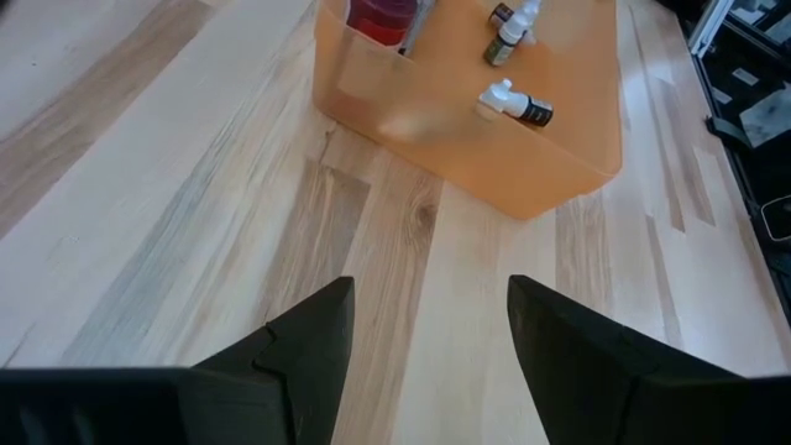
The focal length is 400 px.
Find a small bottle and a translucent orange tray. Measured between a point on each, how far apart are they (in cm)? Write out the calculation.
Small bottle: pixel (498, 51), depth ≈ 33.9 cm
Translucent orange tray: pixel (399, 98), depth ≈ 21.5 cm
Gap in the image plane ≈ 11.6 cm
Depth gap = 33.9 - 21.5 = 12.4 cm
Straight-line distance = √(gap in the image plane² + depth gap²) = √(11.6² + 12.4²) = 17.0 cm
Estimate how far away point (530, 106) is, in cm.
30.6
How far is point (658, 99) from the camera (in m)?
0.45
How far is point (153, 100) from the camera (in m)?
0.21
